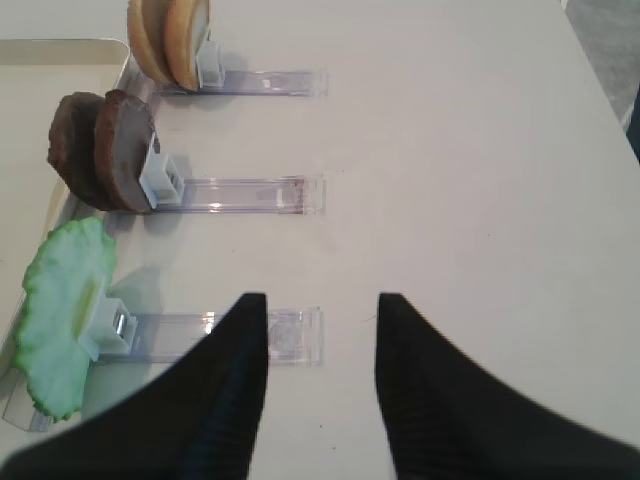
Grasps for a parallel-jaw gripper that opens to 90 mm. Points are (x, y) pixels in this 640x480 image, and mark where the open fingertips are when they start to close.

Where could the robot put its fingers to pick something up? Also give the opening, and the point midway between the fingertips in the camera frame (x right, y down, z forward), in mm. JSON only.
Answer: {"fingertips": [[82, 139], [166, 140]], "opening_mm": 61, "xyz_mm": [-145, -62, 358]}

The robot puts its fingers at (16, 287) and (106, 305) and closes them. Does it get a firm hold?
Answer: Yes

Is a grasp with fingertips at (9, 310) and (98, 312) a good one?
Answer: Yes

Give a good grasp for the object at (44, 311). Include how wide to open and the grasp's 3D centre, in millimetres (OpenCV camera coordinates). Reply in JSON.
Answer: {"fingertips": [[1, 324], [111, 289]], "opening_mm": 57, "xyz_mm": [-144, 45, 268]}

